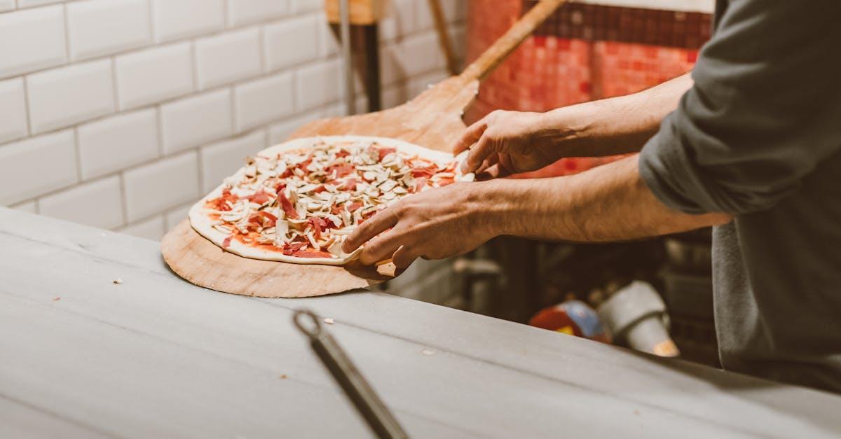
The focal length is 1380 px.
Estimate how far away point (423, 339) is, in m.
1.296
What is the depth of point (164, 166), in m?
1.909
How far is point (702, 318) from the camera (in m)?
2.232
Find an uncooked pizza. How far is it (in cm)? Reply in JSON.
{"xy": [315, 194], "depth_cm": 156.9}
